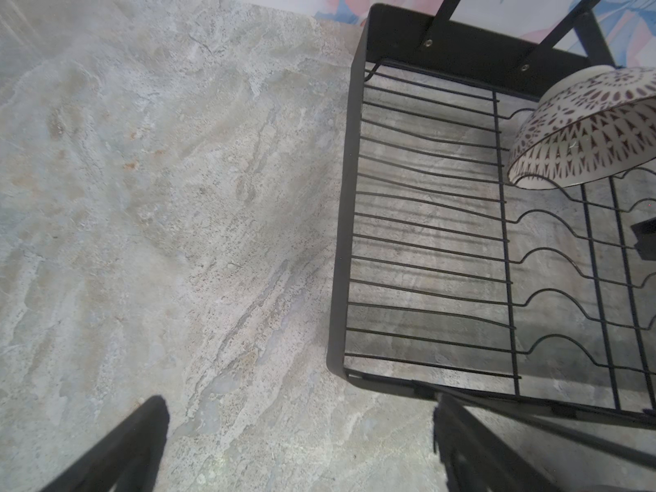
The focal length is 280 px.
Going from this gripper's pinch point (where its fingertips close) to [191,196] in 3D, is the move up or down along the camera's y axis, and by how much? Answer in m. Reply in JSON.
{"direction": "up", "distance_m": 0.091}

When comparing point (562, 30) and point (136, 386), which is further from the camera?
point (562, 30)

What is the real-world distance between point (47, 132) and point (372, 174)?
285 mm

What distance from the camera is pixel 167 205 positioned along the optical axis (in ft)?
0.719

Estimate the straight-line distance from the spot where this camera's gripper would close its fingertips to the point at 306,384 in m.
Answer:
0.128

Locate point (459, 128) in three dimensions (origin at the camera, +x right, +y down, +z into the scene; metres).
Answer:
(0.135, -0.115, 0.306)

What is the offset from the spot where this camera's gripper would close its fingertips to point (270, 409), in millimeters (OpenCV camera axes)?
(-35, 63, 107)

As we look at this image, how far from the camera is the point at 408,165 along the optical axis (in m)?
0.282

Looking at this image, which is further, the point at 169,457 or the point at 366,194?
the point at 366,194

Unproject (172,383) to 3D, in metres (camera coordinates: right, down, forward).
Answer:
(-0.114, 0.094, 0.190)

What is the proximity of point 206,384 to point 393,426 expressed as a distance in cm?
14.8

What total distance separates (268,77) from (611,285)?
1.271 ft

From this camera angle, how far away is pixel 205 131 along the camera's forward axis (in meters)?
0.243

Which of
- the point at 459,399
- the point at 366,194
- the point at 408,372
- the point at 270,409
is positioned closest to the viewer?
the point at 459,399

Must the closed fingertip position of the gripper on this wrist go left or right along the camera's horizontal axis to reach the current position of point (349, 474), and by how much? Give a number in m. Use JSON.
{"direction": "right", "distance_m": 0.024}

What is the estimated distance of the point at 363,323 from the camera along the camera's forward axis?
234mm

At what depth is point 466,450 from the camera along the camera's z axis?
0.080 meters

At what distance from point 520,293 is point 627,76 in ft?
0.544

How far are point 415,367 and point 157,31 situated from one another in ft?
1.237

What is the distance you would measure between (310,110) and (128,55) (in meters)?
0.177

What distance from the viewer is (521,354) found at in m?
0.260

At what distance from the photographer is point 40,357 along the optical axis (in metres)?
0.174

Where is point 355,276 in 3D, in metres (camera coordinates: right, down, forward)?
(0.022, 0.025, 0.242)

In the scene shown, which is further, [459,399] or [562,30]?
[562,30]

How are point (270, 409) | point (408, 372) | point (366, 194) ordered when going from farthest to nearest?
point (366, 194) → point (408, 372) → point (270, 409)

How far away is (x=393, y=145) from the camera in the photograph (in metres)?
0.283

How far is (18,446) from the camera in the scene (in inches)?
6.29
